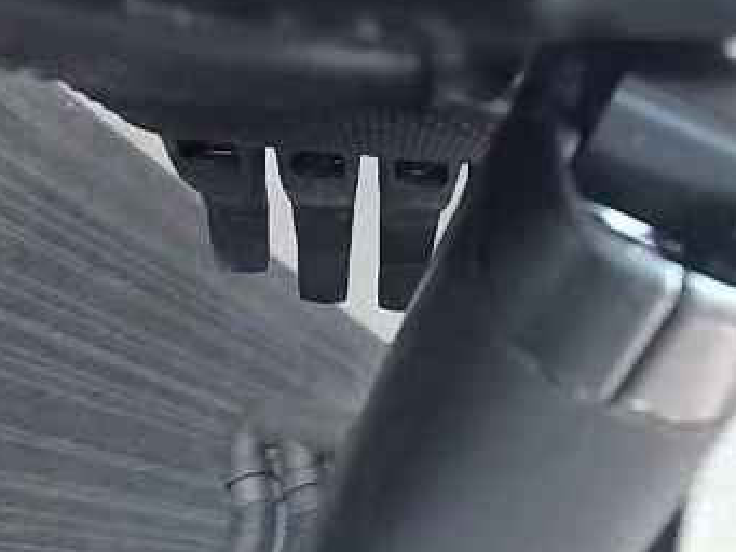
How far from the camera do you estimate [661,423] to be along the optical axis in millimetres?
59

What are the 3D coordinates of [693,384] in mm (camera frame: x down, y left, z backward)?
(10, -29, -55)

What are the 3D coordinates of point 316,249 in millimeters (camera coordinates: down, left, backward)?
(-6, 12, -152)

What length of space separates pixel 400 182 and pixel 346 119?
50mm

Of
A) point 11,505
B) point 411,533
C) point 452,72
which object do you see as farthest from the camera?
point 11,505

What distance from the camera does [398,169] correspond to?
4.30 inches

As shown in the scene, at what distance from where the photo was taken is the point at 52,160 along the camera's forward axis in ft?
2.389

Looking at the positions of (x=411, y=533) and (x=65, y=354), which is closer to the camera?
(x=411, y=533)

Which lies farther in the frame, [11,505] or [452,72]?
[11,505]

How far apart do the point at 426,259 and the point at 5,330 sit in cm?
66.8

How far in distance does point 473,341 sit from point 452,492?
1.8 centimetres

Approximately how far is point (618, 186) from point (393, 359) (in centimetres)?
3.6

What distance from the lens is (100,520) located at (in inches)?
29.94

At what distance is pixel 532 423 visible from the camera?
0.206 ft

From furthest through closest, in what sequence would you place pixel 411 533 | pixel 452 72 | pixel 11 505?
pixel 11 505, pixel 411 533, pixel 452 72

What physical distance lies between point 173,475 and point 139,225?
12.26 inches

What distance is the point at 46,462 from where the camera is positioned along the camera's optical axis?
0.714 metres

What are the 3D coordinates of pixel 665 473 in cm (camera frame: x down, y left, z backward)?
(2.0, -3.0, -6.2)

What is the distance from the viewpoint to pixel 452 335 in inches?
2.64

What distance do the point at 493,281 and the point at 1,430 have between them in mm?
738

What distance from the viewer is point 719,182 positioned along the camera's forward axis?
0.055m

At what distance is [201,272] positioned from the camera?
2.864ft

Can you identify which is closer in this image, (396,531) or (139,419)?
(396,531)
